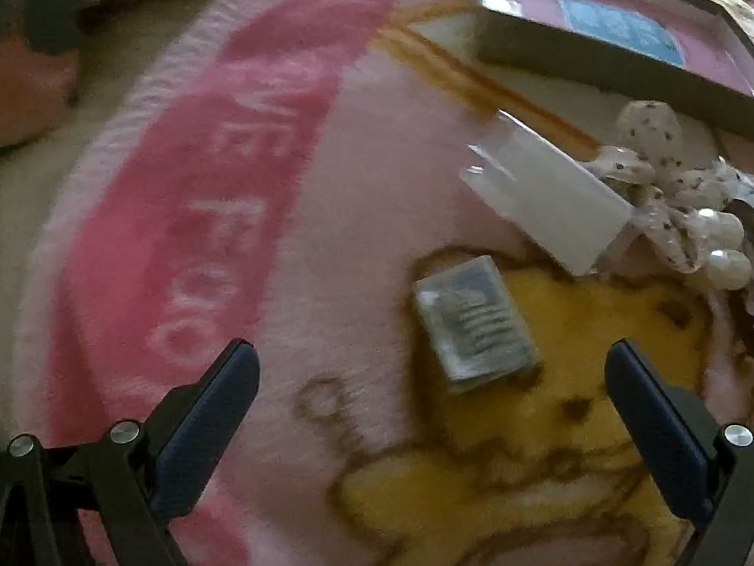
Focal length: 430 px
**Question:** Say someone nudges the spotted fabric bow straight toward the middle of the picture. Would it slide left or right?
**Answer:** left

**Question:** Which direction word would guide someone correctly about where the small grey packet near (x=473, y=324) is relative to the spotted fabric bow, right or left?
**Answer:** left

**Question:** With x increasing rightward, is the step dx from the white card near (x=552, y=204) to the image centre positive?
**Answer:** no

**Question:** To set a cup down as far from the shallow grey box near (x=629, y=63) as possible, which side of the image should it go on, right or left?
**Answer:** left

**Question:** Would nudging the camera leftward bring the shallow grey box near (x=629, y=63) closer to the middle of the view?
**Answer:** no

